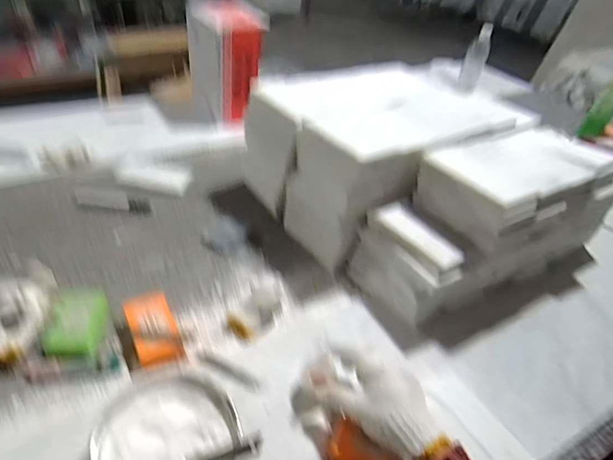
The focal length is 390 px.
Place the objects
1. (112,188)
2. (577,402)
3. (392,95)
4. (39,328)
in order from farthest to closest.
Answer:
(392,95) → (112,188) → (577,402) → (39,328)

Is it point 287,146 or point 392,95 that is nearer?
point 287,146

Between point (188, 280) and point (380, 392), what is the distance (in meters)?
0.364

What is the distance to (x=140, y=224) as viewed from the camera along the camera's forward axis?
72.7 centimetres

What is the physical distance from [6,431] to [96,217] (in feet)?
1.315

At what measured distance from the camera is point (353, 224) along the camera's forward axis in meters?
0.659

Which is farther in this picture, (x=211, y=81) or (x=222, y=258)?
(x=211, y=81)

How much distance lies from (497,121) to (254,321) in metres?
0.608

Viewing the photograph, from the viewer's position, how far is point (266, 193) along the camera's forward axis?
0.814 meters

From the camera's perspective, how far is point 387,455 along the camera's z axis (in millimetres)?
417

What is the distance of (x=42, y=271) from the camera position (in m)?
0.559

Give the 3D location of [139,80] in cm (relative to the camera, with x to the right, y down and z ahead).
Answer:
(-102.8, -91.1, 237.7)

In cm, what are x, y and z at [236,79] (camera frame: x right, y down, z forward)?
(-18.7, -38.8, 103.4)

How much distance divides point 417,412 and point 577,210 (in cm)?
49.5

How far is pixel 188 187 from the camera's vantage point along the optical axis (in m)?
0.834

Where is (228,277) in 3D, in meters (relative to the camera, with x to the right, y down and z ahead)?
(-0.134, 0.081, 0.653)

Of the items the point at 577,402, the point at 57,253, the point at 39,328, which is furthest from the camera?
the point at 57,253

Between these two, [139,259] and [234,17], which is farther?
[234,17]

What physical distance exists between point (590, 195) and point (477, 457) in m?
0.468

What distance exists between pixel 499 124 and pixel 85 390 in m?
0.839

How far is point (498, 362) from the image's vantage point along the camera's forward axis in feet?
1.988

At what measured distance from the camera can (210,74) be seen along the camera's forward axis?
1.030m

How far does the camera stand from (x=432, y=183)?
637mm
